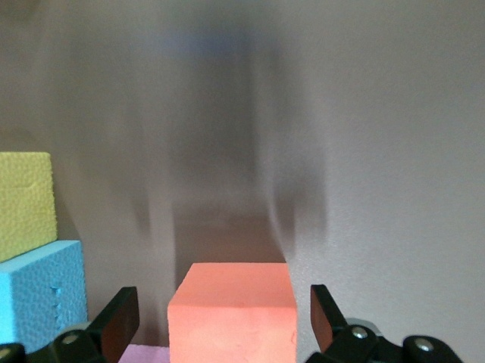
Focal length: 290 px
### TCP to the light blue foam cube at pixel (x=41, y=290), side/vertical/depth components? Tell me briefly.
104 mm to the left, 2 mm down and 2 mm forward, gripper frame.

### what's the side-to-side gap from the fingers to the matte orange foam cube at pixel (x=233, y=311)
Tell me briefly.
My estimate is 6 mm to the right.

